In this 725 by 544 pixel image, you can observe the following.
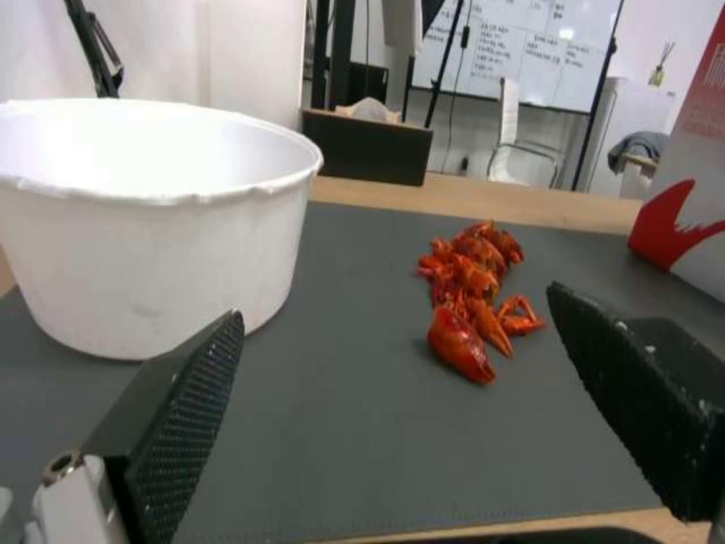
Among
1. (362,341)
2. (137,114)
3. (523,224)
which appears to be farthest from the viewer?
(523,224)

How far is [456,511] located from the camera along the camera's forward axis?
0.613 feet

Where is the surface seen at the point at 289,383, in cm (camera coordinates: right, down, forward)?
(-4.7, 5.4, 24.2)

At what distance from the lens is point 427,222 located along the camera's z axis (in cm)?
52.7

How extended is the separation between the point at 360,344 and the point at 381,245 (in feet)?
0.554

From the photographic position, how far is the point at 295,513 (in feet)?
0.575

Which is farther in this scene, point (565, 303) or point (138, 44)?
point (138, 44)

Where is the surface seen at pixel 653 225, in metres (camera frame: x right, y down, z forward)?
(0.432, -0.054, 0.538)

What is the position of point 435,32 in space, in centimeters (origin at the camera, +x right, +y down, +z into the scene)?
(47.7, -117.1, 236.2)

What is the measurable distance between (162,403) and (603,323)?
10.6 centimetres

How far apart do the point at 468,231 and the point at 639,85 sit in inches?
123.66

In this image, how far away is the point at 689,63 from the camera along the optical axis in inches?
111.75

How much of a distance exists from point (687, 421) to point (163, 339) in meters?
0.246

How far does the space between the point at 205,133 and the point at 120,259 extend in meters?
0.208

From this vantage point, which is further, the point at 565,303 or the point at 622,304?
the point at 622,304

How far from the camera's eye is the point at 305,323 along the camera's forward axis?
11.74 inches

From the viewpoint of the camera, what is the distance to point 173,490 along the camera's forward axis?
0.080m

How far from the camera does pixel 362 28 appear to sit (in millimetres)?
2460

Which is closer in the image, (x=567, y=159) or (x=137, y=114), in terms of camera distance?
(x=137, y=114)

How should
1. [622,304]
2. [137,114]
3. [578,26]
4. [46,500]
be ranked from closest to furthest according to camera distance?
[46,500]
[137,114]
[622,304]
[578,26]

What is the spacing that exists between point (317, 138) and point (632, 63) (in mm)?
3199

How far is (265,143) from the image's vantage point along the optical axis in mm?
366

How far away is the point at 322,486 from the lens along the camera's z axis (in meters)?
0.188
